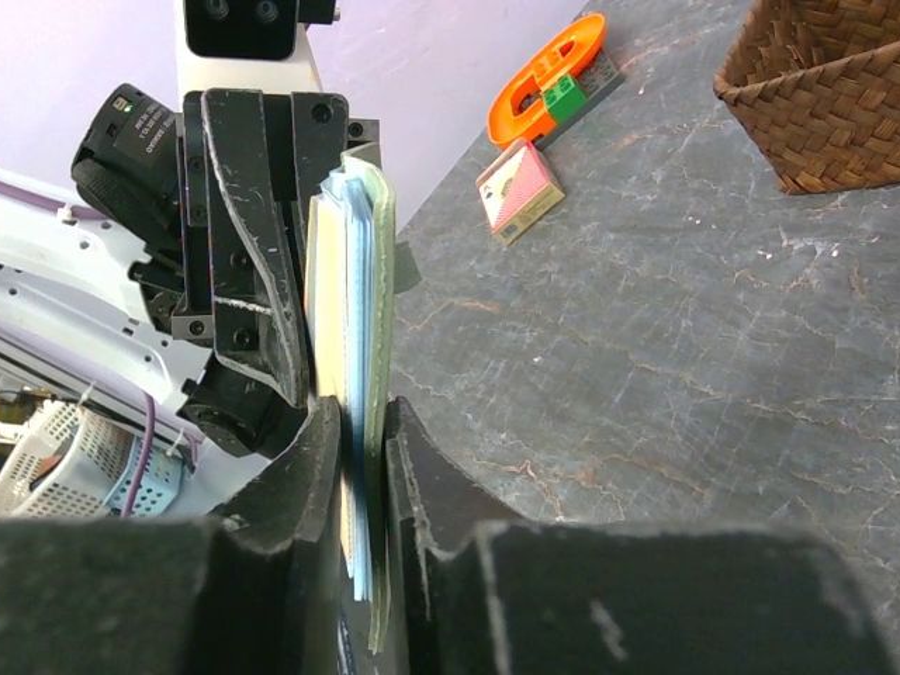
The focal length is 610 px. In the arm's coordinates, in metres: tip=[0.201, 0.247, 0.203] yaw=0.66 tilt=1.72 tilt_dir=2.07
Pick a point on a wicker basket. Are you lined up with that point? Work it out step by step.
Wicker basket: at (845, 94)
Going straight down, the gripper lands at: (747, 656)
Offset right in the picture ≈ 0.159 m
Offset up in the picture ≈ 0.161 m
Picture right, in the arm's axes = (cos(yaw), sin(yaw)) = (cos(0.66), sin(0.66)) = (0.790, 0.613)
Picture up, in the arm's axes = (-sin(yaw), cos(yaw)) = (-0.613, 0.790)
Move = offset right × picture right + offset up × picture up = 0.159 × (0.790, 0.613) + 0.161 × (-0.613, 0.790) = (0.027, 0.225) m
Target = tip + move = (0.201, 0.247) + (0.027, 0.225) = (0.228, 0.472) m
Distance to move = √(0.027² + 0.225²) = 0.227 m
Lined up (within 0.02 m)? 0.227 ≥ 0.02, so no
